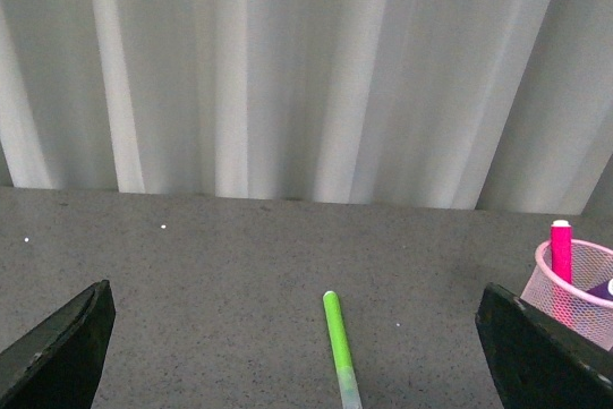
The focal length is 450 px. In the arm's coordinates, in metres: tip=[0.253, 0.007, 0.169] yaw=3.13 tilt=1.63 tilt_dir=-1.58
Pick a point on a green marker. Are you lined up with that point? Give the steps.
Green marker: pixel (339, 346)
Going straight down, the gripper lands: below the picture
Offset right in the picture: about 0.081 m
Offset up in the picture: about 0.233 m
Picture right, in the arm's axes = (cos(yaw), sin(yaw)) = (cos(3.13), sin(3.13)) = (-1.000, 0.012)
Picture up, in the arm's axes = (-sin(yaw), cos(yaw)) = (-0.012, -1.000)
Move = offset right * picture right + offset up * picture up = 0.081 * (-1.000, 0.012) + 0.233 * (-0.012, -1.000) = (-0.084, -0.232) m
Target = tip + move = (0.253, 0.007) + (-0.084, -0.232) = (0.169, -0.225) m
Length of the move = sqrt((-0.084)^2 + (-0.232)^2) = 0.247 m
Lined up (within 0.02 m)? 0.247 >= 0.02, so no
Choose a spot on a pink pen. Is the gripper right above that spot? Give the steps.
Pink pen: pixel (561, 232)
Going straight down, the gripper lands: below the picture
Offset right in the picture: about 0.263 m
Offset up in the picture: about 0.250 m
Picture right, in the arm's axes = (cos(yaw), sin(yaw)) = (cos(3.13), sin(3.13)) = (-1.000, 0.012)
Picture up, in the arm's axes = (-sin(yaw), cos(yaw)) = (-0.012, -1.000)
Move = offset right * picture right + offset up * picture up = 0.263 * (-1.000, 0.012) + 0.250 * (-0.012, -1.000) = (-0.266, -0.247) m
Target = tip + move = (0.253, 0.007) + (-0.266, -0.247) = (-0.013, -0.240) m
Length of the move = sqrt((-0.266)^2 + (-0.247)^2) = 0.363 m
Lined up (within 0.02 m)? 0.363 >= 0.02, so no
